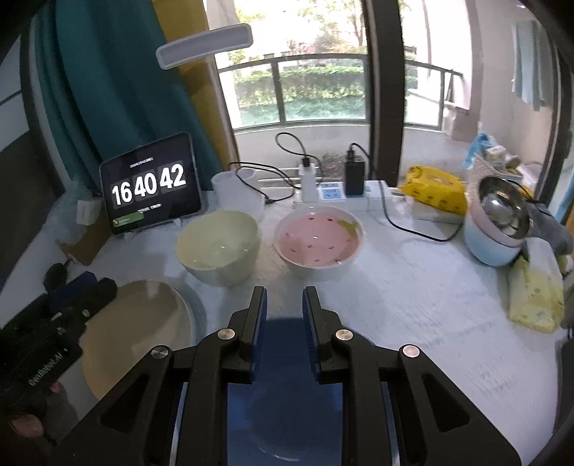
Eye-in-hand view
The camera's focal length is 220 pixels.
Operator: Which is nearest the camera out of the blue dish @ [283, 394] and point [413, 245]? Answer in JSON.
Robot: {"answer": "blue dish @ [283, 394]"}
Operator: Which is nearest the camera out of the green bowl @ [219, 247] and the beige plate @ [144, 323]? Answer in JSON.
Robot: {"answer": "beige plate"}
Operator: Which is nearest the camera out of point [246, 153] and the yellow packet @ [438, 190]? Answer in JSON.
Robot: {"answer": "yellow packet @ [438, 190]"}
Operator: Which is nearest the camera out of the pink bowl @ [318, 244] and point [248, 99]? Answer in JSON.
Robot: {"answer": "pink bowl @ [318, 244]"}
